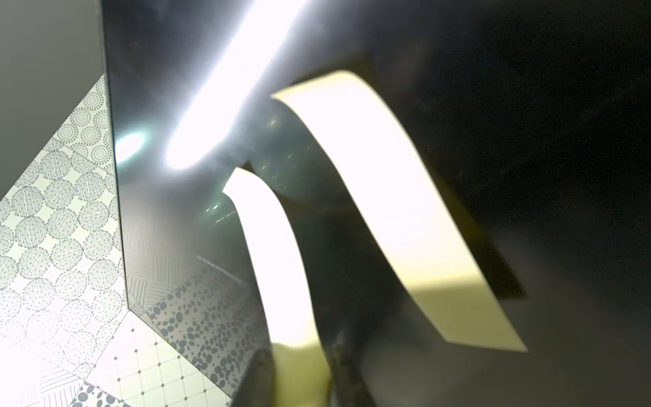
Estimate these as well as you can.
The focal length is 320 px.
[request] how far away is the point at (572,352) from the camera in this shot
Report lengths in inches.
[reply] 3.2 in
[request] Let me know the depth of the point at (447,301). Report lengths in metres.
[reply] 0.084 m
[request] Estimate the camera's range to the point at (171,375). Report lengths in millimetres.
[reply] 700 mm
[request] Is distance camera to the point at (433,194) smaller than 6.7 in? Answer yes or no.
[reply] Yes
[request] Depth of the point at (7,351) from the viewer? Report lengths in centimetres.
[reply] 61.2 cm
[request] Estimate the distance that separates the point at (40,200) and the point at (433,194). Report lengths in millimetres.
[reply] 872 mm
